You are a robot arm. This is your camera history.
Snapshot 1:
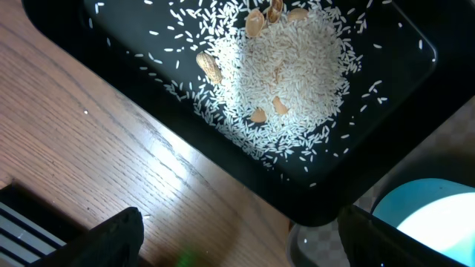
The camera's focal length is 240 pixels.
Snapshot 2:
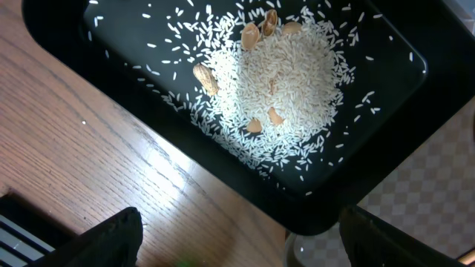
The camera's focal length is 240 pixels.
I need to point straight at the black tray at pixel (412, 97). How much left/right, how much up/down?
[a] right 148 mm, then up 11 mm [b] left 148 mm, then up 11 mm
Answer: [a]
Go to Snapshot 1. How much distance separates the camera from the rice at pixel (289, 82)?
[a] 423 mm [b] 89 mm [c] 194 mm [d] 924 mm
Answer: [c]
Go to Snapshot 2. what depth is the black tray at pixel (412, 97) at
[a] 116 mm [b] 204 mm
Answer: [b]
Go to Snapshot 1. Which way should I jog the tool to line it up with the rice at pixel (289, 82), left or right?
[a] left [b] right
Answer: [b]
